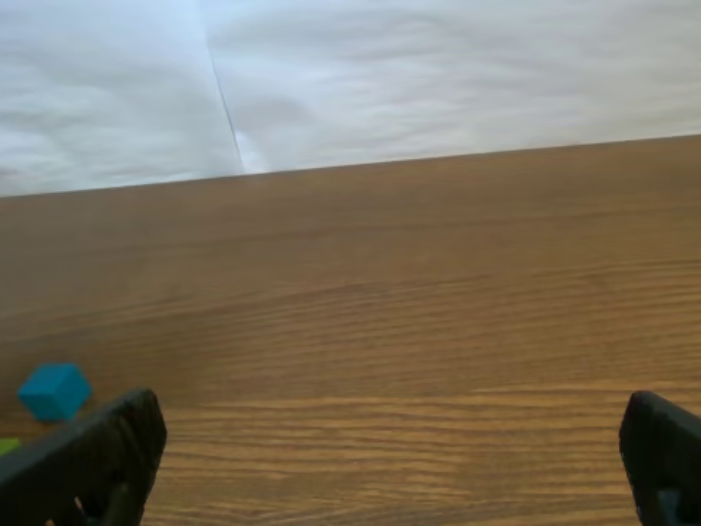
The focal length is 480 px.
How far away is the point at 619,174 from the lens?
504 millimetres

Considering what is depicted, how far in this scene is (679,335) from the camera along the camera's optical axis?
0.305 m

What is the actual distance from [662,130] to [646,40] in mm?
116

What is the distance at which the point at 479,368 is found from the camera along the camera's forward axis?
0.312m

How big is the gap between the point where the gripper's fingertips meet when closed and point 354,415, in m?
0.209

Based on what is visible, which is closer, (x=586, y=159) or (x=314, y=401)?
(x=314, y=401)

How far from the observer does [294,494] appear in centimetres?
26.0

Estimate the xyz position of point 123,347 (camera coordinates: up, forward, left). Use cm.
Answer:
(-6.7, 39.2, 17.9)

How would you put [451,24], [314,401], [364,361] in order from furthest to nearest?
[451,24], [364,361], [314,401]

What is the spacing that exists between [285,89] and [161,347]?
34.6cm

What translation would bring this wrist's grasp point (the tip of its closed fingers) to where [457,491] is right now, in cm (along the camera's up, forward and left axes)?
(-8.8, 14.6, -4.8)

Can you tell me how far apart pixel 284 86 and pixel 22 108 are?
338 millimetres

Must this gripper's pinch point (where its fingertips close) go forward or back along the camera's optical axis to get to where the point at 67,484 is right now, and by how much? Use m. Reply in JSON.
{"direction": "back", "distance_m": 0.022}

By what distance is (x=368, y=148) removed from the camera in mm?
615

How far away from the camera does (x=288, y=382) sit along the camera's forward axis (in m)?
0.331

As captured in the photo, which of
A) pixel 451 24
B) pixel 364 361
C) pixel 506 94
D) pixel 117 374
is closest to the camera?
pixel 364 361

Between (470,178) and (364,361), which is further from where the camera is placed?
(470,178)

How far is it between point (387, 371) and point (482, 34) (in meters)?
0.407

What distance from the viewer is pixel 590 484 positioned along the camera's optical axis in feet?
0.770

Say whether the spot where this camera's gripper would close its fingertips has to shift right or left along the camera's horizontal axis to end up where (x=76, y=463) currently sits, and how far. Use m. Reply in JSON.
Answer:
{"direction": "left", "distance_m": 0.052}

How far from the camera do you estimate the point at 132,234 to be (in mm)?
553

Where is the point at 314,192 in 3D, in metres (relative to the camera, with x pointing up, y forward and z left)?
(0.084, 0.574, 0.041)

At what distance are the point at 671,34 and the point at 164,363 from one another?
2.016 feet

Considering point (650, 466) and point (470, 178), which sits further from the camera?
point (470, 178)

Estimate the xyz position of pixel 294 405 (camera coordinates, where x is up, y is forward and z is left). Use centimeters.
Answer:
(-9.3, 31.3, 3.6)

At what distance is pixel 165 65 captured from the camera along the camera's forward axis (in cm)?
58.4

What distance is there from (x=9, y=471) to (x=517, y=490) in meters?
0.233
